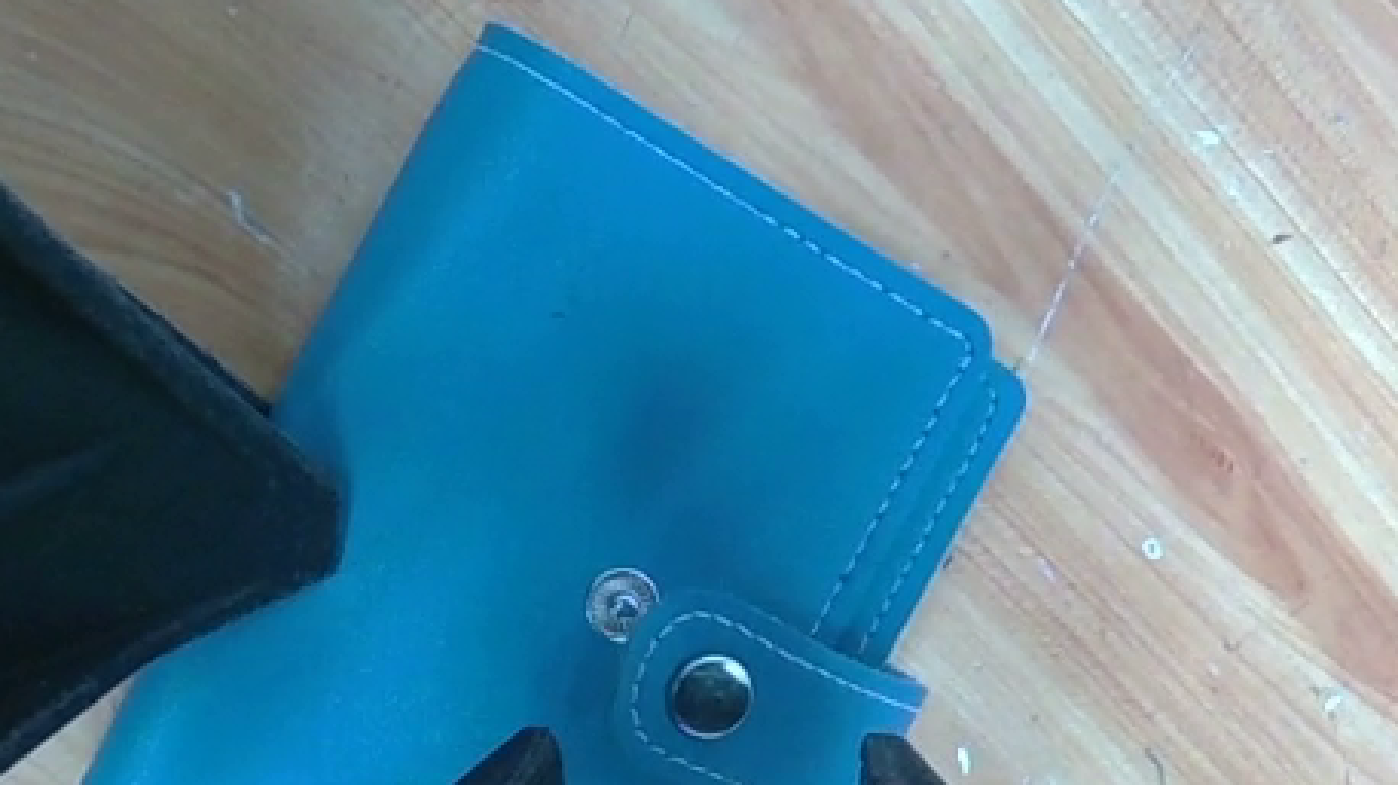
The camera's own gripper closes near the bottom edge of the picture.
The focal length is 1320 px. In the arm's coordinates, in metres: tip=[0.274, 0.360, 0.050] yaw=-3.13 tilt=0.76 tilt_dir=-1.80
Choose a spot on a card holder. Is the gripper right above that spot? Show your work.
Card holder: at (654, 416)
Spot straight below the gripper: (692, 740)
Error right in the picture ≈ -0.004 m
Error up in the picture ≈ 0.039 m
Picture right, in the arm's axes = (cos(yaw), sin(yaw)) = (cos(-3.13), sin(-3.13)) = (-1.000, -0.012)
Picture up, in the arm's axes = (-sin(yaw), cos(yaw)) = (0.012, -1.000)
Move = error right × picture right + error up × picture up = -0.004 × (-1.000, -0.012) + 0.039 × (0.012, -1.000) = (0.004, -0.039) m
Target = tip + move = (0.274, 0.360) + (0.004, -0.039) = (0.278, 0.321) m
Length of the move = √(0.004² + (-0.039)²) = 0.039 m
Lined up (within 0.02 m)? 0.039 ≥ 0.02, so no
